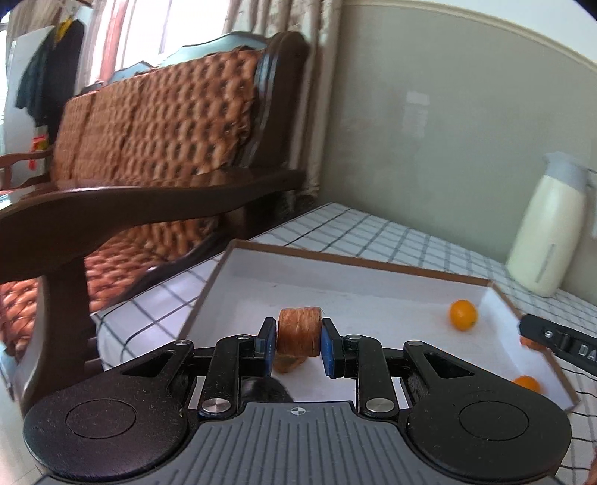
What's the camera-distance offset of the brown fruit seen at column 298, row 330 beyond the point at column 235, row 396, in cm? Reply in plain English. My estimate is 6.5 centimeters.
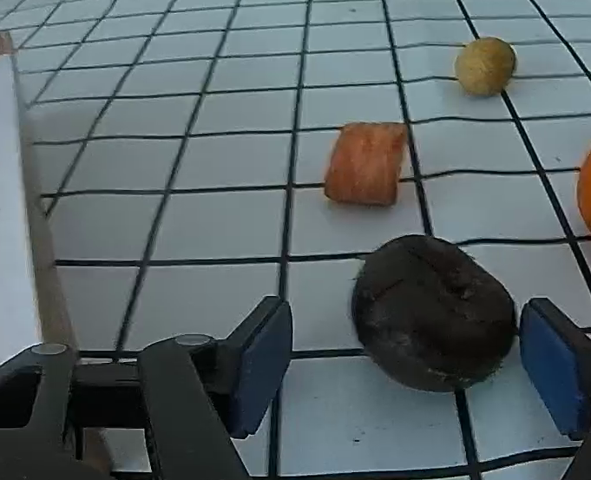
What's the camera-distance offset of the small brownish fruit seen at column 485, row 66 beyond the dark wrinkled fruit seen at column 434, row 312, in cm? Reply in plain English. My estimate is 11.4 centimeters.
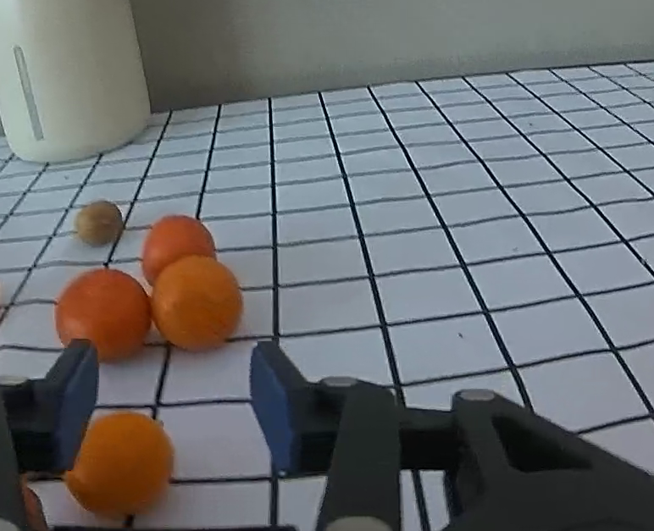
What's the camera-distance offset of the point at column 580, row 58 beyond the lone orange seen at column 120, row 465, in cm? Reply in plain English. My estimate is 42.8 centimeters.
